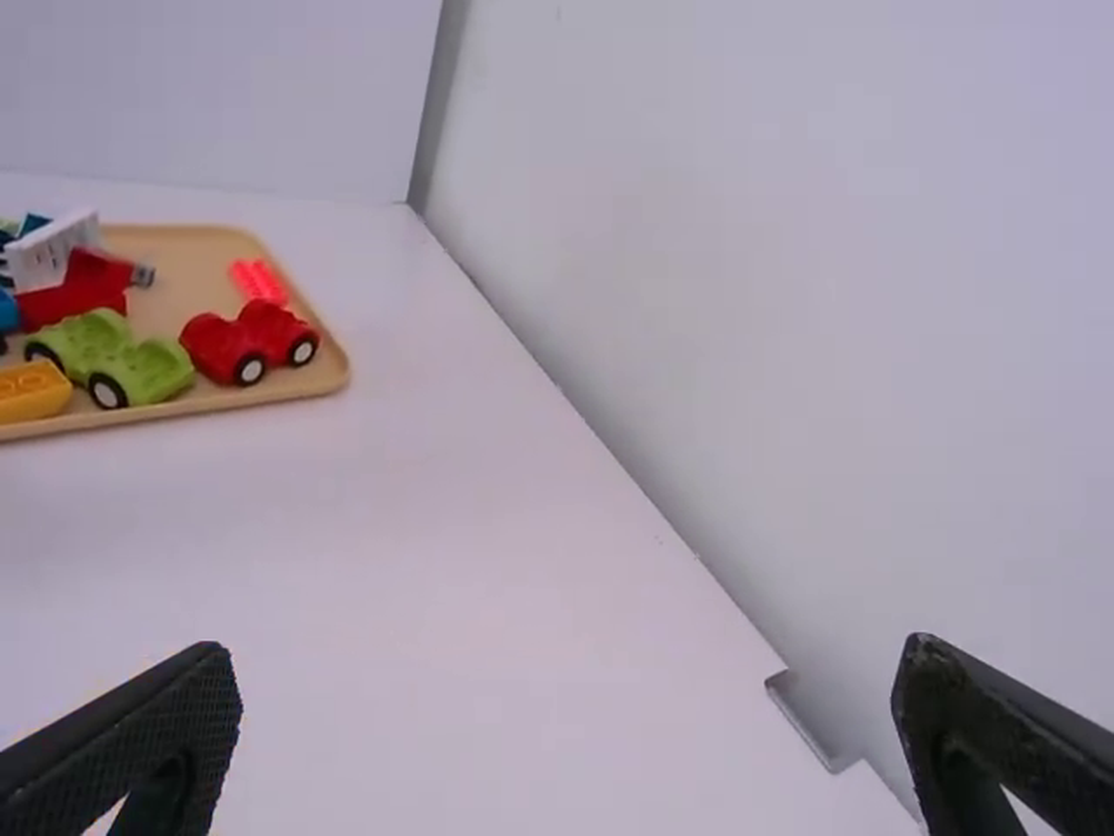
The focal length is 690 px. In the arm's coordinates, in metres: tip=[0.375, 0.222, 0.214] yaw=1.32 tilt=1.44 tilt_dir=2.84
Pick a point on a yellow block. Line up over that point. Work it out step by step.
Yellow block: pixel (37, 391)
Spot straight below the gripper: below the image
Offset right in the image: about -0.263 m
Offset up in the image: about 0.292 m
Image right, in the arm's axes = (cos(yaw), sin(yaw)) = (cos(1.32), sin(1.32)) = (0.248, 0.969)
Image up, in the arm's axes = (-sin(yaw), cos(yaw)) = (-0.969, 0.248)
Move = offset right * image right + offset up * image up = -0.263 * (0.248, 0.969) + 0.292 * (-0.969, 0.248) = (-0.348, -0.182) m
Target = tip + move = (0.375, 0.222) + (-0.348, -0.182) = (0.027, 0.040) m
Length of the move = sqrt((-0.348)^2 + (-0.182)^2) = 0.393 m
Already lined up (within 0.02 m)? 0.393 >= 0.02, so no
